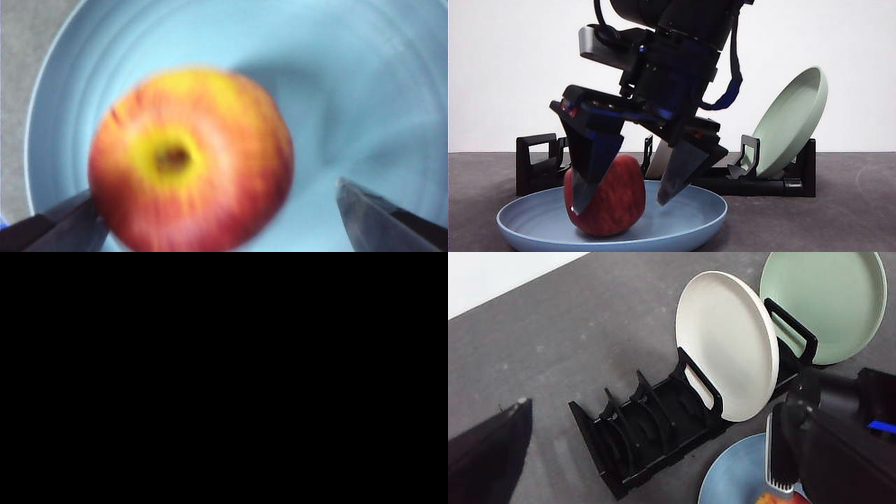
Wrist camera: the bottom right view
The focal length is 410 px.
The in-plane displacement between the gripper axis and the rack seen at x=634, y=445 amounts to 3.3 centimeters to the left and 26.8 centimeters down.
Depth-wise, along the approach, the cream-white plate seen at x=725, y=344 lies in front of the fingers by 40.0 centimeters.
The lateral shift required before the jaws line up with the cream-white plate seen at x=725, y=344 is 9.0 centimeters to the right.
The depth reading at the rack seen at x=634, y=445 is 54.9 centimeters.
